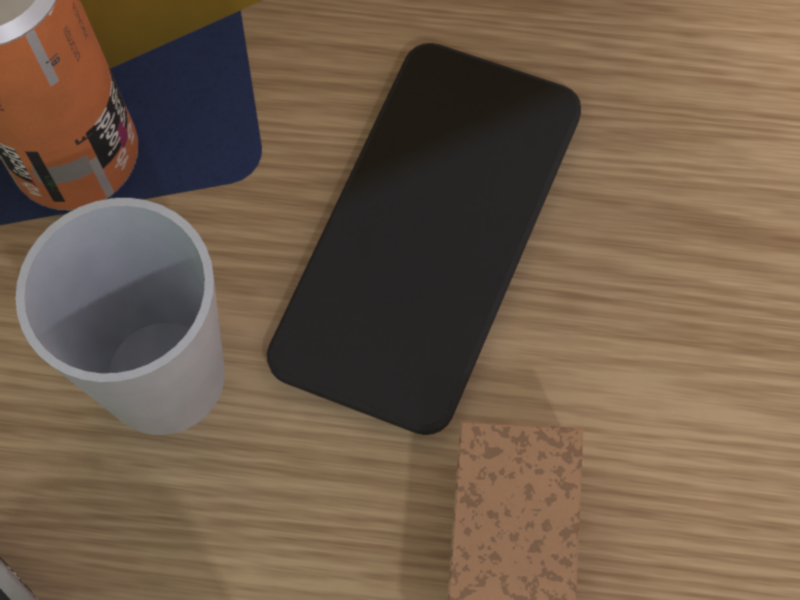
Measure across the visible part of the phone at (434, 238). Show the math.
Real size ≈ 7.6 cm
Endpoints: (339, 198), (514, 272)
Size in the image = √((514 − 339)² + (272 − 198)²) = 190 px
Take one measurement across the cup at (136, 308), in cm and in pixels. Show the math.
Real size ≈ 6.6 cm
Endpoints: (76, 385), (196, 233)
Size in the image = √((196 − 76)² + (385 − 233)²) = 194 px
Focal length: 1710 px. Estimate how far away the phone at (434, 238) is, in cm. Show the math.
Distance = focal length × real size / size in the image = 1710 × 7.6 / 190 = 68.4 cm
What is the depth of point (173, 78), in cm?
71.2
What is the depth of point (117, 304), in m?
0.645
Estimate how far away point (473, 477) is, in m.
0.595
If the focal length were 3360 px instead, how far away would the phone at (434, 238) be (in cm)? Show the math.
Distance = focal length × real size / size in the image = 3360 × 7.6 / 190 = 134.4 cm
